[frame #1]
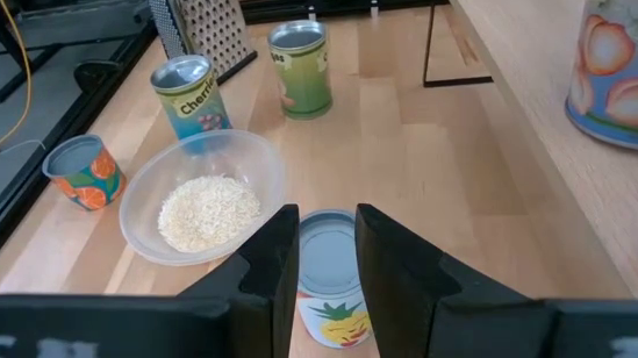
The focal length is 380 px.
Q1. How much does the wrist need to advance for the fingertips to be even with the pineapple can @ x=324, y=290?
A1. 8.8 cm

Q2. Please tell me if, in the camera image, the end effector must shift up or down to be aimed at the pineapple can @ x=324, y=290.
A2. down

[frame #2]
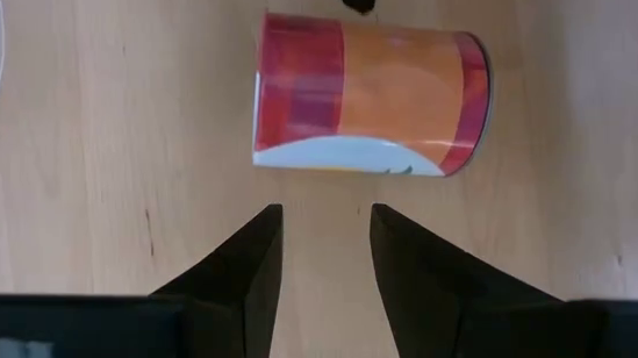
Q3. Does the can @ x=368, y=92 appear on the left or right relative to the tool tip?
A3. right

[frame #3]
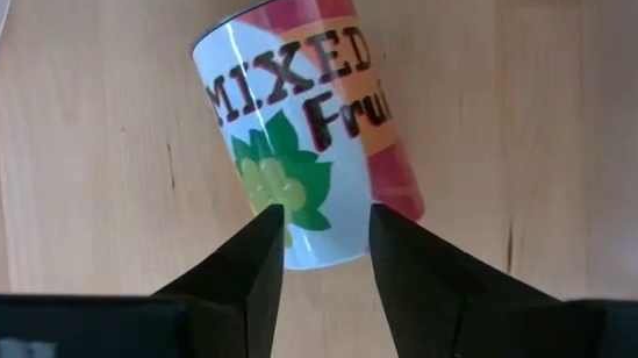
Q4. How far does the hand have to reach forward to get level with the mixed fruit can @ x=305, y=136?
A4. 1.6 cm

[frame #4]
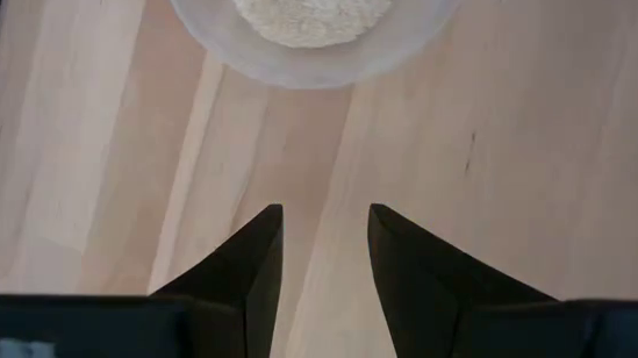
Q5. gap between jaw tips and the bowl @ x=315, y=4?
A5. 14.8 cm

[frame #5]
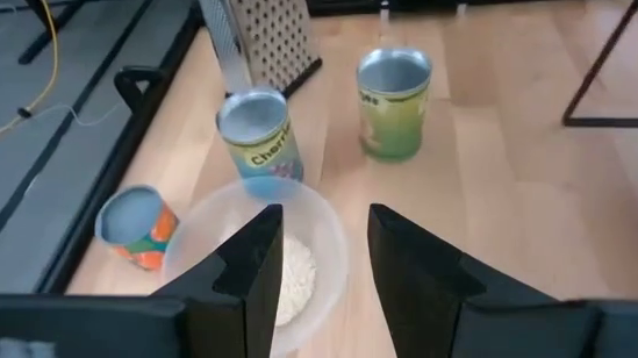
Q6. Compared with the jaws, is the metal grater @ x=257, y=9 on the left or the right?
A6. left

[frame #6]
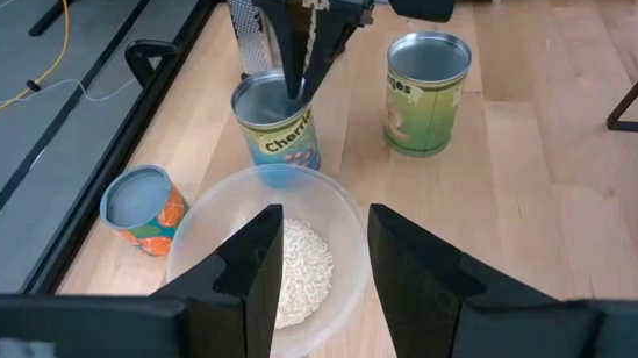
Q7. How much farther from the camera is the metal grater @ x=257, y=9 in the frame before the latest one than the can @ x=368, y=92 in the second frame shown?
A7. 27.0 cm

